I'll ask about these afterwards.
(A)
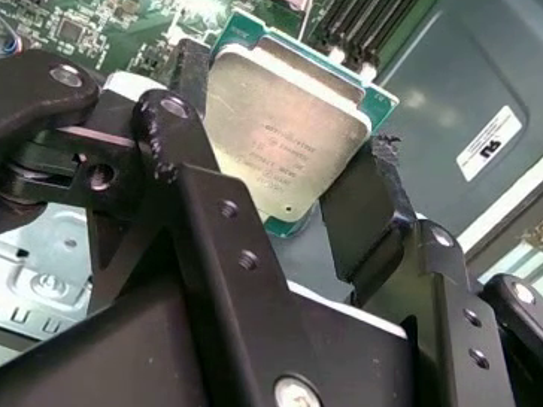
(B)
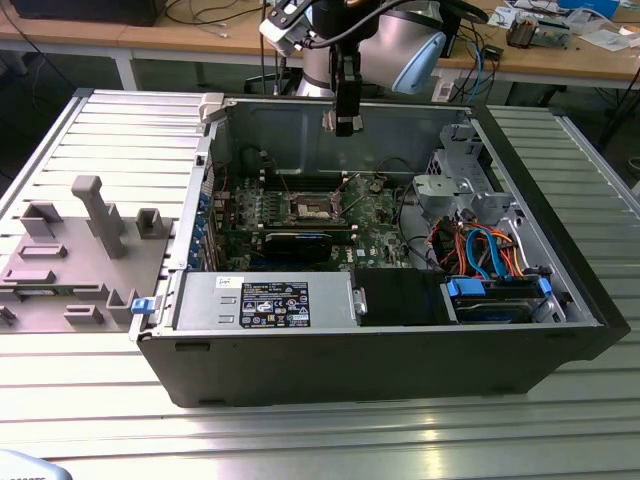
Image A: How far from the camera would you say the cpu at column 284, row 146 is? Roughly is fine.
about 151 millimeters
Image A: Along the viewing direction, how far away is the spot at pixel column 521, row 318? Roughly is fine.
about 114 millimeters
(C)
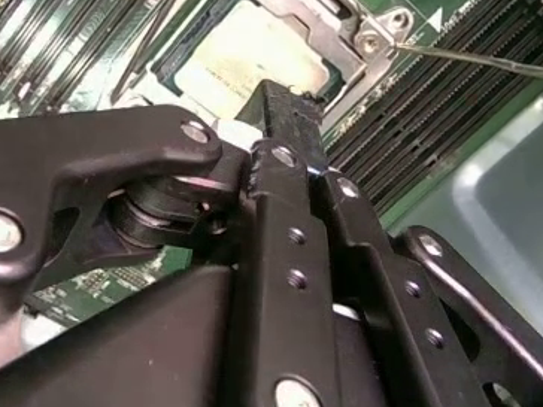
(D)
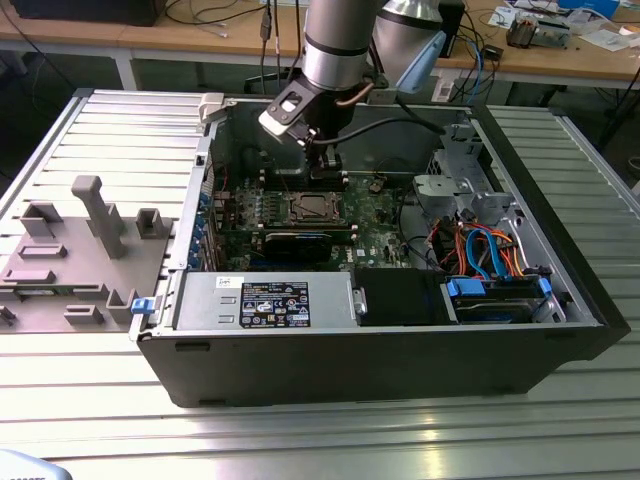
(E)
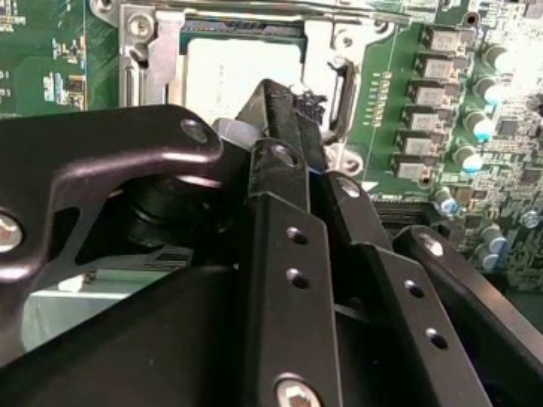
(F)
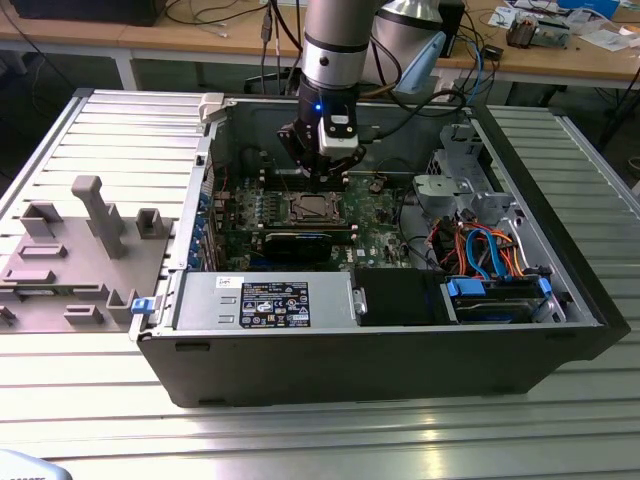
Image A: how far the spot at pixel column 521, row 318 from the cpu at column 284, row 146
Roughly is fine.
about 67 millimeters
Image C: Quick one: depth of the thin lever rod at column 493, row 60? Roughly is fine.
about 210 millimeters
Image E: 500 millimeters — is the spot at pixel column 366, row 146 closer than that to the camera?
yes
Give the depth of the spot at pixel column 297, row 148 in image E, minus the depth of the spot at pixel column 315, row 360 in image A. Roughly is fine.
62 millimeters
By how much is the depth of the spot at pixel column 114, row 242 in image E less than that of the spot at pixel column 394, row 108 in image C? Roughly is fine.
111 millimeters
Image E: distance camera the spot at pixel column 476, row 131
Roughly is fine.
about 221 millimeters
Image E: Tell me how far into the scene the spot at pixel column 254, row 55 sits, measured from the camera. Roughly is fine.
about 196 millimeters
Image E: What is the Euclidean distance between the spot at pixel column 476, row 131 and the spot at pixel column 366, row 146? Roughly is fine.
about 40 millimeters
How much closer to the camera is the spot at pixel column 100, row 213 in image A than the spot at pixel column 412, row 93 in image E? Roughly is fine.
103 millimeters
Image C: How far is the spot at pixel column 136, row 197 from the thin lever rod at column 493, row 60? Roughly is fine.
about 154 millimeters
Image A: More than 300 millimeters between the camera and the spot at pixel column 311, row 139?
no
